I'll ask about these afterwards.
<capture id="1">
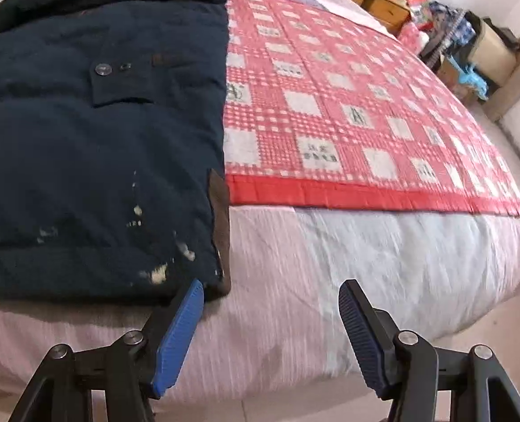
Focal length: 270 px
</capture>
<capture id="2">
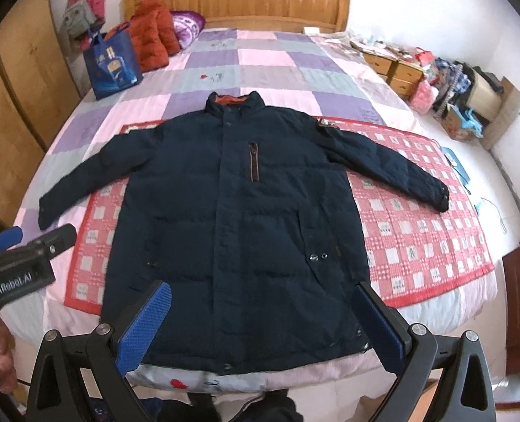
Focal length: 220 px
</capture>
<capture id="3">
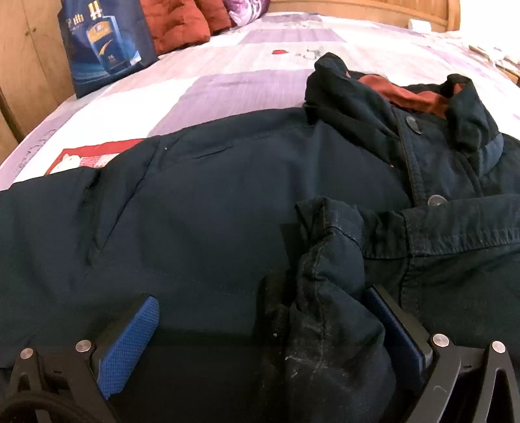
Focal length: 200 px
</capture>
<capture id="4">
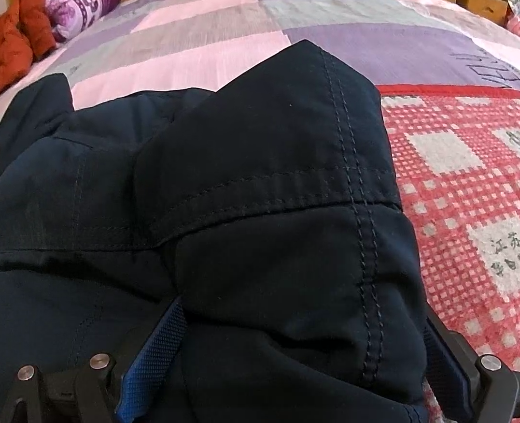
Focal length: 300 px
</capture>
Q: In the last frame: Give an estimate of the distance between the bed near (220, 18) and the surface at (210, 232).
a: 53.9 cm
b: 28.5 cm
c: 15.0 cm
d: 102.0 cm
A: a
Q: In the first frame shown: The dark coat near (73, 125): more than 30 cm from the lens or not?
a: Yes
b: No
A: b
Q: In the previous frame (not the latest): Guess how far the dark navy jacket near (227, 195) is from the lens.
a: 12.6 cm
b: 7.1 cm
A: a
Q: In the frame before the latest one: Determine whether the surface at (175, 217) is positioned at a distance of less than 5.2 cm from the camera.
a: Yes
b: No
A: b
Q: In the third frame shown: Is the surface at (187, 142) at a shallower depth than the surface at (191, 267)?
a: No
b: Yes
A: a
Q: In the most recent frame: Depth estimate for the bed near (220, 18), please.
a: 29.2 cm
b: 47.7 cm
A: b
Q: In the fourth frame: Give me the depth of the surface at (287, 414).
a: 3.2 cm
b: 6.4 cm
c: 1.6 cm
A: b
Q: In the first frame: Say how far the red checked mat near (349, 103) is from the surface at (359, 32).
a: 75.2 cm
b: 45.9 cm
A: b
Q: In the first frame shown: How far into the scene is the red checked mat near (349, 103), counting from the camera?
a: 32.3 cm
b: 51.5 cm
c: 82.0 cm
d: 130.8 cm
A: a
